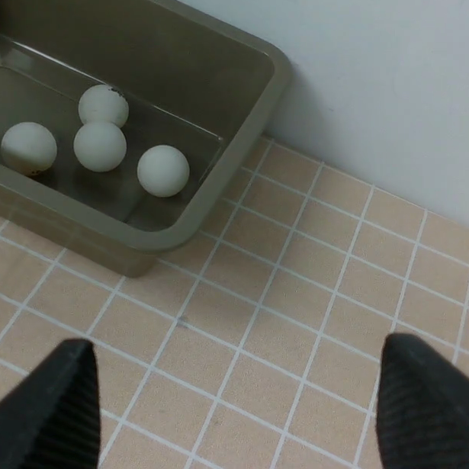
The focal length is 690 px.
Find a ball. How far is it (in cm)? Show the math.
Location: (163, 165)
Edges: (145, 152), (181, 189)
Span in the image = √((181 - 145)² + (189 - 152)²) = 52 px
Real span ≈ 4.0 cm
Depth = focal length × real span / span in the image = 690 × 4.0 / 52 = 53.1 cm
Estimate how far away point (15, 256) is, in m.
0.49
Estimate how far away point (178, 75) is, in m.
0.59
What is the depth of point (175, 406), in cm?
44.3
